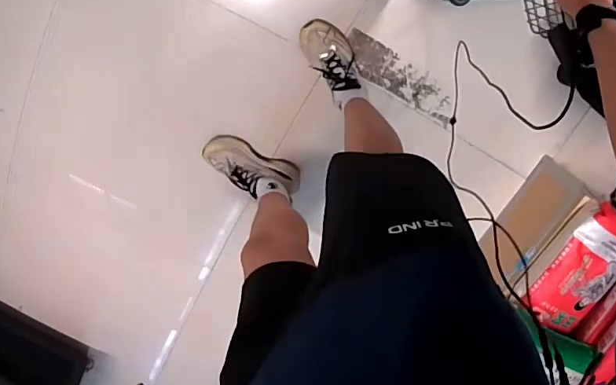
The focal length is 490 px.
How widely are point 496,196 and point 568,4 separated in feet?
3.483

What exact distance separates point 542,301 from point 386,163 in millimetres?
830

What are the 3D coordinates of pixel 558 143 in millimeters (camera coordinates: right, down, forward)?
(766, -154, 1341)

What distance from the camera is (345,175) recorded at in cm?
70.1

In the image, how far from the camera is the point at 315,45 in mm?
1183

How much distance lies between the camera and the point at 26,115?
4.371ft

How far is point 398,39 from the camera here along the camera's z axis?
123.6 cm

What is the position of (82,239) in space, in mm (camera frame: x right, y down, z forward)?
(-791, 161, 1560)

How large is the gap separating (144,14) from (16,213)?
86.2cm

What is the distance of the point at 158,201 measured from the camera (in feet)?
4.879

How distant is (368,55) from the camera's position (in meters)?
1.249

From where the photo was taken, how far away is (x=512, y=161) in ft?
4.623

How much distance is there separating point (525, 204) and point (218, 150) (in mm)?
970

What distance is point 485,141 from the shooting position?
139.8cm

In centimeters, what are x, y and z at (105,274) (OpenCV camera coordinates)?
(-73.7, 29.2, 162.5)

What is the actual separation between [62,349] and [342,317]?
1632mm

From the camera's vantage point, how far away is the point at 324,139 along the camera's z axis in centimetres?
133.8
